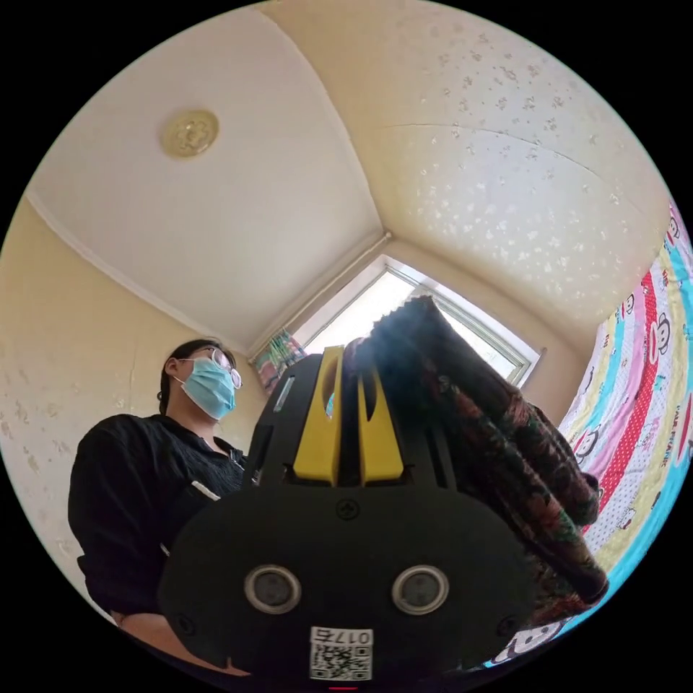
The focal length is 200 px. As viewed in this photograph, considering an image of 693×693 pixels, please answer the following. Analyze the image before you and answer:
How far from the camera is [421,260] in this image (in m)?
2.08

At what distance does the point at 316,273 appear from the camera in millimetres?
2458

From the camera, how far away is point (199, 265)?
1.53 m

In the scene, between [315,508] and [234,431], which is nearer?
[315,508]

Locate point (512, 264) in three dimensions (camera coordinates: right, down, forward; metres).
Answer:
(1.393, -0.719, 1.226)

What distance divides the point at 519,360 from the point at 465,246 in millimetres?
1190

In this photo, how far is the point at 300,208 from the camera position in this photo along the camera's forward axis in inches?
68.18

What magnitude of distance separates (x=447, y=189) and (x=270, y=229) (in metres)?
1.68

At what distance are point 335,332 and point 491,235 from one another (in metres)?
2.03

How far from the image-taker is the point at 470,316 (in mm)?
1802

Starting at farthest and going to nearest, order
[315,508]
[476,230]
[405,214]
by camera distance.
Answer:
[405,214], [476,230], [315,508]

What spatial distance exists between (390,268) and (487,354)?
1630 millimetres

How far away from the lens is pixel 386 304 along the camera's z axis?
2444 millimetres

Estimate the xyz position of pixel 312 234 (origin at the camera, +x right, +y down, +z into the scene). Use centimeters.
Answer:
(-36.5, -132.3, 203.4)

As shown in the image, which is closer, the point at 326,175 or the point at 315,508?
the point at 315,508

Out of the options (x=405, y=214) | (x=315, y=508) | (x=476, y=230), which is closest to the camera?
(x=315, y=508)

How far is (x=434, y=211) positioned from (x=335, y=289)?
4.772ft

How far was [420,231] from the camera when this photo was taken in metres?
1.91

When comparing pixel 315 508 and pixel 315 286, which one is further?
pixel 315 286

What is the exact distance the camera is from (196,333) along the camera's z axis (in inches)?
73.92

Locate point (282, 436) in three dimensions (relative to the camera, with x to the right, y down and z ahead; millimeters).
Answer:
(-23, 31, 68)

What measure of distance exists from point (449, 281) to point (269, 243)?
6.268 ft

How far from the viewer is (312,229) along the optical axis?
1.99 metres
